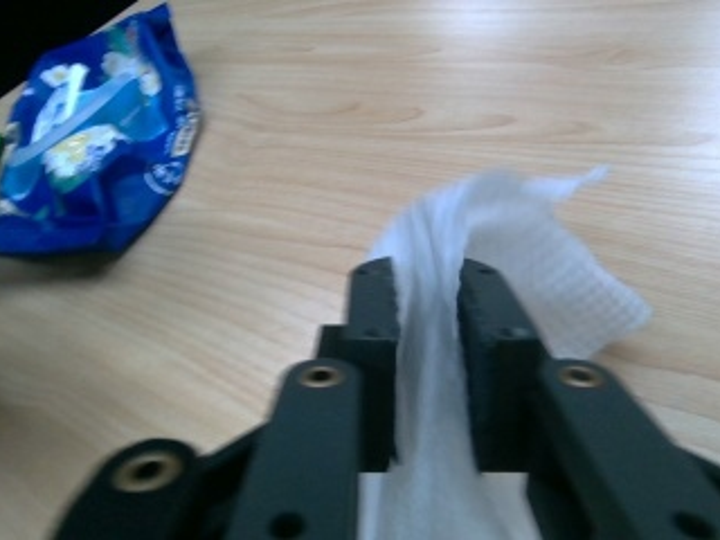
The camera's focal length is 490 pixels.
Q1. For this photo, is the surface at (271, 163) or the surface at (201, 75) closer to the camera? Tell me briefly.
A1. Looks like the surface at (271, 163).

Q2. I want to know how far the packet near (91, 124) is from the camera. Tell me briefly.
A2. Roughly 11.2 inches from the viewpoint.

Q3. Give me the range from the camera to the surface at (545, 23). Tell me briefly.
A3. Close to 11.2 inches.

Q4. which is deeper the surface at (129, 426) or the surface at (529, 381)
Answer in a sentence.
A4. The surface at (129, 426) is the more distant one.

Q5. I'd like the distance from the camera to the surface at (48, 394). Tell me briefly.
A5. Roughly 8.3 inches from the viewpoint.

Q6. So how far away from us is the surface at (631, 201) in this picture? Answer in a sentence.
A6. That's 7.4 inches.

